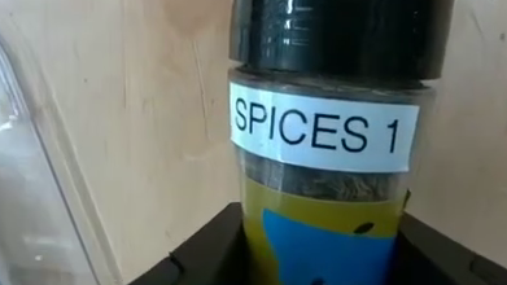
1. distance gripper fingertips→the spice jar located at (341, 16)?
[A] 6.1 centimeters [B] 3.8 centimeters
A
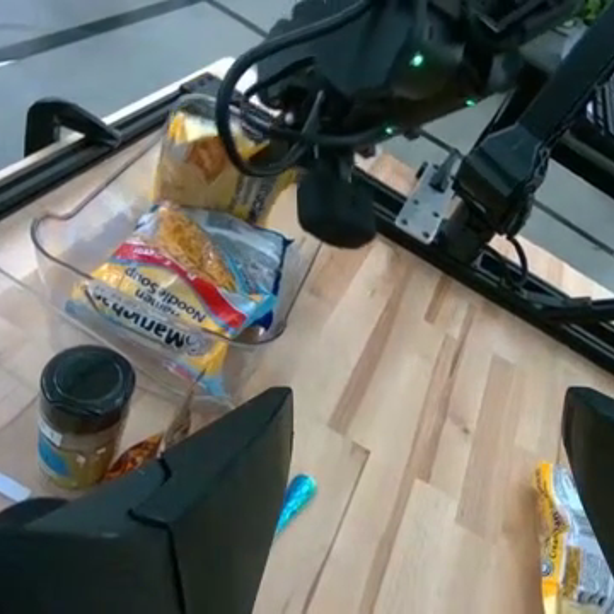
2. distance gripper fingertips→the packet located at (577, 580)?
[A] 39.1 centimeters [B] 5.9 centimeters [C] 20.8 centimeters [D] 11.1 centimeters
A
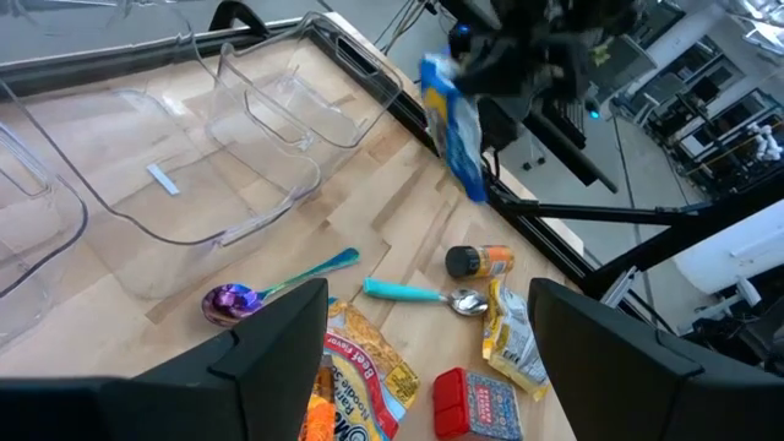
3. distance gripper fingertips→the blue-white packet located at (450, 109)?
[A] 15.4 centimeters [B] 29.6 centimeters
B
